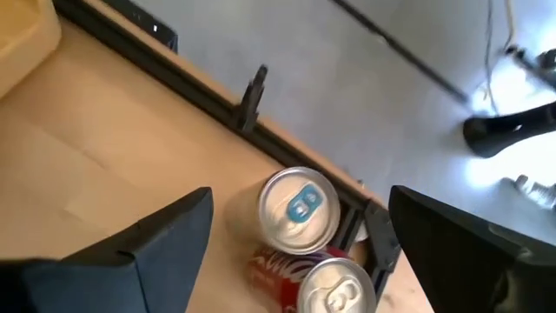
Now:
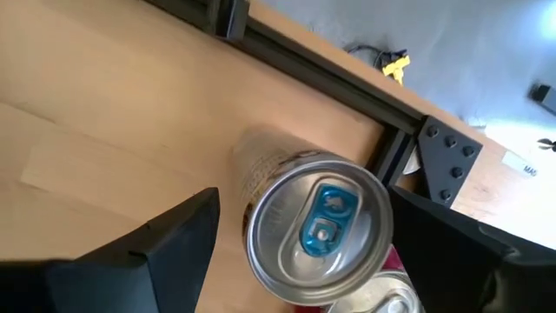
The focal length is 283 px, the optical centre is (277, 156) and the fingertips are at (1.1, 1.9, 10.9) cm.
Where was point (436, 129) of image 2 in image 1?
[376, 209]
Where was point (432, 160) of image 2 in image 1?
[375, 231]
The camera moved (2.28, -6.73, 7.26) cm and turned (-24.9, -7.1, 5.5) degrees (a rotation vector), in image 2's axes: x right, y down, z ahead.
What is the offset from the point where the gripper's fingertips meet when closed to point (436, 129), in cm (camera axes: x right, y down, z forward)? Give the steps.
In image 1: (376, 209)
Lens distortion: small
Without the rotation = (376, 209) rotated by (24.9, 7.1, -5.5) degrees = (419, 71)
Parallax in y = 71 − 129 = -58 px
Pixels from centre = 71 − 156 = -85 px
Depth = (focal length × move down − pixels from centre × move ahead) ÷ parallax = (283 × (-6.73) − (-85) × 7.26) ÷ (-58) = (-1904.59 − (-617.1)) ÷ (-58) = -1287.49 ÷ (-58) = 22.2 cm
Right of the camera ≈ 12.7 cm
Down from the camera ≈ -2.1 cm
Offset = (right, down, depth) − fingertips = (12.7, -2.1, 22.2) − (1.1, 1.9, 10.9) = (11.6, -4.0, 11.3) cm
Between the fingers? no
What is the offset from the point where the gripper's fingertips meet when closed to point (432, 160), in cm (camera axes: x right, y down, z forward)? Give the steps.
In image 1: (375, 231)
Lens distortion: small
Without the rotation = (375, 231) rotated by (24.9, 7.1, -5.5) degrees = (416, 94)
Parallax in y = 94 − 160 = -66 px
Pixels from centre = 94 − 156 = -62 px
Depth = (focal length × move down − pixels from centre × move ahead) ÷ parallax = (283 × (-6.73) − (-62) × 7.26) ÷ (-66) = (-1904.59 − (-450.12)) ÷ (-66) = -1454.47 ÷ (-66) = 22.0 cm
Right of the camera ≈ 12.2 cm
Down from the camera ≈ 0.3 cm
Offset = (right, down, depth) − fingertips = (12.2, 0.3, 22.0) − (1.1, 1.9, 10.9) = (11.1, -1.6, 11.1) cm
Between the fingers? no
